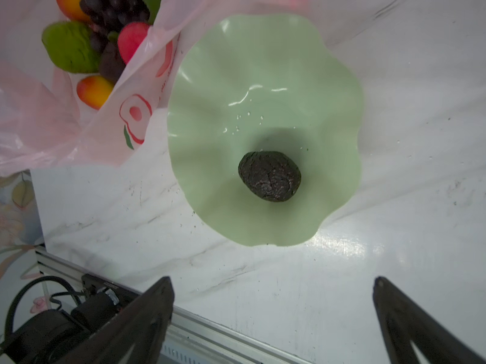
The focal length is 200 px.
Let me know the depth of the green fruit at pixel (x=73, y=55). Measure in centimetres. Use a full sentence. -> Seen from the camera, the green fruit at pixel (x=73, y=55) lies at a depth of 30 cm.
right of the claw: the green fruit at pixel (x=73, y=55)? -> Nope.
how far in front of the tool tip is the dark fruit at pixel (x=269, y=173), along the approach
Measure in centimetres. Use a full sentence. -> The dark fruit at pixel (x=269, y=173) lies ahead of the gripper tips, along the gripper axis, by 14 cm.
Report the horizontal and vertical correction that brings the gripper in line with the pale green scalloped dish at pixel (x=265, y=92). Measure in centimetres. Use a full sentence. -> For a straight-on approach to the pale green scalloped dish, shift the end effector 0 cm left and 6 cm up.
Distance from the jaw tips to the pale green scalloped dish along the approach axis? Measure in centimetres. Use a full sentence. -> Along the gripper's pointing direction, the pale green scalloped dish lies ahead of the fingertips by 22 cm.
